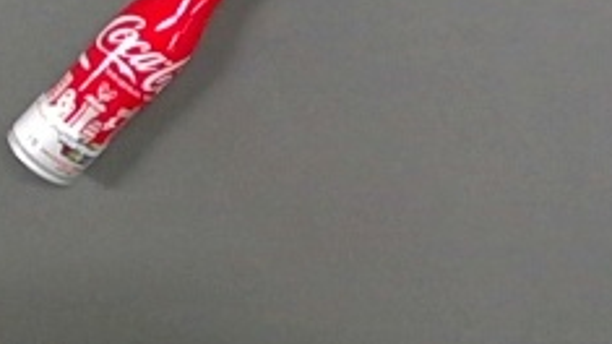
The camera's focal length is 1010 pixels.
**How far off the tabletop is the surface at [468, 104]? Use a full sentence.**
The surface at [468, 104] is 0.0 centimetres above the tabletop.

